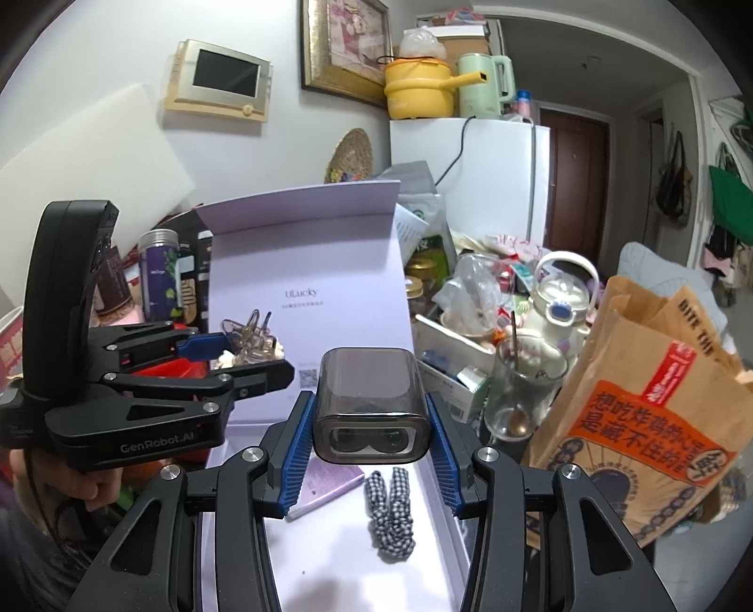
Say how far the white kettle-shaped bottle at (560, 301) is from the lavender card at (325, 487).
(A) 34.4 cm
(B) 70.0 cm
A
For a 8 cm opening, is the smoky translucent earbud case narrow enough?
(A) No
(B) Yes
B
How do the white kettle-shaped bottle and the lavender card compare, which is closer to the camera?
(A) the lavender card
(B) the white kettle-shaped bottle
A
